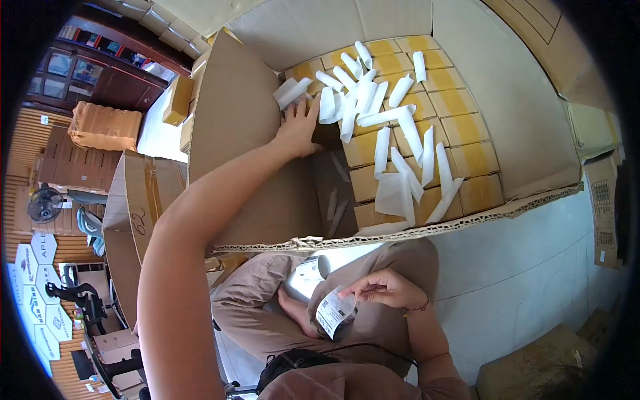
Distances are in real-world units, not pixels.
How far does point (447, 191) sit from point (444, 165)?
0.045 metres

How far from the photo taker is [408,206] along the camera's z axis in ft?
1.037

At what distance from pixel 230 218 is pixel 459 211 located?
1.190 feet

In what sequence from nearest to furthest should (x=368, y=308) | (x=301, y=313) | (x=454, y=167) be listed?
(x=454, y=167) < (x=368, y=308) < (x=301, y=313)

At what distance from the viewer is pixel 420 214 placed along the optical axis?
316 mm

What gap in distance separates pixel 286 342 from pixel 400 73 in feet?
2.435

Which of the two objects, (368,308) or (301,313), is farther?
(301,313)

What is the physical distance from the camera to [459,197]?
30.5 centimetres

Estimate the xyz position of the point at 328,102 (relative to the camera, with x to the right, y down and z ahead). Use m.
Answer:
(0.022, -0.222, 0.374)

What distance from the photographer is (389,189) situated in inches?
13.29

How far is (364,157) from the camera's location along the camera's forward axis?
371 mm

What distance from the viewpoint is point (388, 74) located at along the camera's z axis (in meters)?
0.354

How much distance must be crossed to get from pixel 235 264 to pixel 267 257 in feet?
0.325

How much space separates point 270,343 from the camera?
0.486 m

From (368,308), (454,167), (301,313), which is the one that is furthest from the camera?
(301,313)

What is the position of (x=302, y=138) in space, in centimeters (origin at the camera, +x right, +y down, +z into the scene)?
(-2.7, -12.7, 34.3)

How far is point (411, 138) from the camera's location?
322mm

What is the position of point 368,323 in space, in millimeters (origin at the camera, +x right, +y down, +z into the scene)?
(120, 264, 421)

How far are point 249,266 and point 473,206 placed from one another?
1.922 ft

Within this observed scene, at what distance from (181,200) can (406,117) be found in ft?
1.217

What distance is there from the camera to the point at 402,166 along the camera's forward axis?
32.7cm
